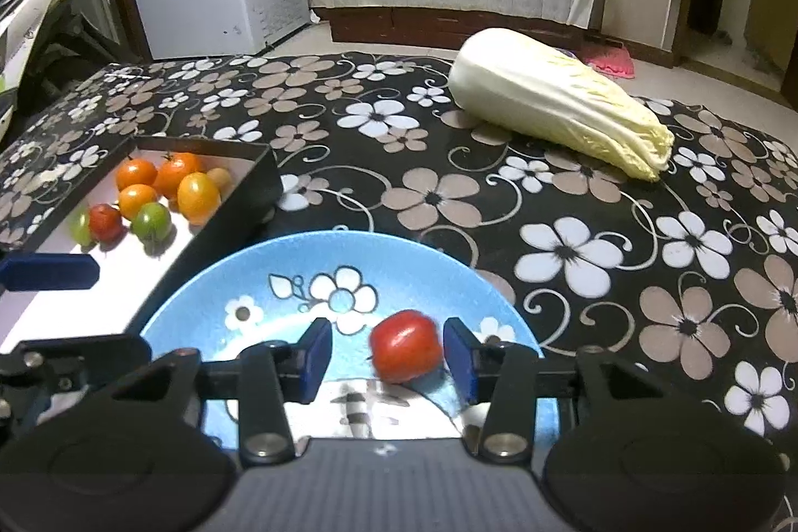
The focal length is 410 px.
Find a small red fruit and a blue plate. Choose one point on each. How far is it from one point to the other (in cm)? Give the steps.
Small red fruit: at (406, 349), depth ≈ 17.4 cm
Blue plate: at (269, 289), depth ≈ 22.5 cm
Offset across the image ≈ 7.8 cm
Depth offset = 22.5 - 17.4 = 5.1 cm
Straight-line distance = √(offset across the image² + depth offset²) = √(7.8² + 5.1²) = 9.3 cm
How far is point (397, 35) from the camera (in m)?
1.710
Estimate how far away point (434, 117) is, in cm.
38.0
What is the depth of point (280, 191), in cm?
30.1
